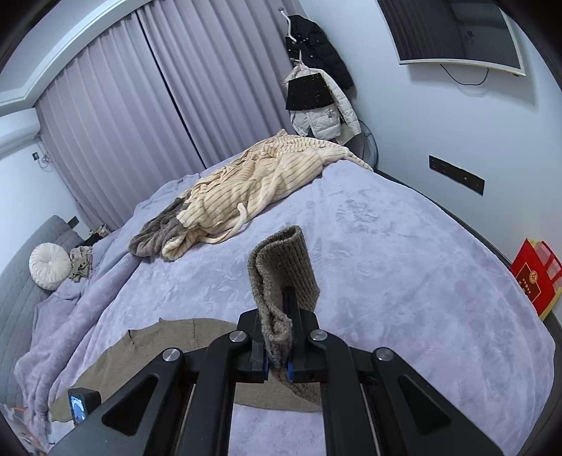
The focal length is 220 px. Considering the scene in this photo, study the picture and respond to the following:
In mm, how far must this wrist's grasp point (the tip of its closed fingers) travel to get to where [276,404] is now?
210

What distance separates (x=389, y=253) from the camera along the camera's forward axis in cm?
33.5

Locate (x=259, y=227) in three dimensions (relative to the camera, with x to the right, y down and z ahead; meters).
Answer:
(-0.044, -0.035, 0.579)

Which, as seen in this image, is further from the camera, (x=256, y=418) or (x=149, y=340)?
(x=149, y=340)

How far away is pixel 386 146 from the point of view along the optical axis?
132.2cm

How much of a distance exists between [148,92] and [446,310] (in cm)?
202.1

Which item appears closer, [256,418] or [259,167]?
[256,418]

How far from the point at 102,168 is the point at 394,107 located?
2347 mm

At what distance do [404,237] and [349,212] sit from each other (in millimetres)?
144

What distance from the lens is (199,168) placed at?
1656mm

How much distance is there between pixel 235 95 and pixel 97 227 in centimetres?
194.7

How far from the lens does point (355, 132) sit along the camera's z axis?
134.5 cm

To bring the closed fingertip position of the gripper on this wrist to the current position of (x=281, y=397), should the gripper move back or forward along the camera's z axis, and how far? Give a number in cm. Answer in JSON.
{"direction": "forward", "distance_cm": 10.6}

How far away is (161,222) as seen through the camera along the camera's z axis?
2.707 feet

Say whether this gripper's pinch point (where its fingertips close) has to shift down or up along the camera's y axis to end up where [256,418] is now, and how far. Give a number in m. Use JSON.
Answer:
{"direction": "down", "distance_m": 0.208}

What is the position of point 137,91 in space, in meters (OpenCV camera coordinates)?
(-1.098, -1.188, 1.153)

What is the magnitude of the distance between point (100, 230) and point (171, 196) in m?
1.25

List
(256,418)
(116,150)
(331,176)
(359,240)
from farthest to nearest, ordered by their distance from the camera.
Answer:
1. (116,150)
2. (331,176)
3. (359,240)
4. (256,418)

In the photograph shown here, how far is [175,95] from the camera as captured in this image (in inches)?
50.46

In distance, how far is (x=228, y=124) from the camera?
1.52 metres

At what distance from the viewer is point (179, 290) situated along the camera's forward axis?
1.596ft

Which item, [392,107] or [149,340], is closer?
[149,340]

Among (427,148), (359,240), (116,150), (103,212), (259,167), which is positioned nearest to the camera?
(359,240)

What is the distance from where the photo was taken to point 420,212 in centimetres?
36.7

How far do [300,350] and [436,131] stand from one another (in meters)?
1.27

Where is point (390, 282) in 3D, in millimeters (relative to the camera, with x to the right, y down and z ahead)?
(177, 65, 296)

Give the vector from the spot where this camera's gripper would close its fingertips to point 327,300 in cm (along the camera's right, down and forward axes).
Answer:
(8.2, 5.9, 20.1)
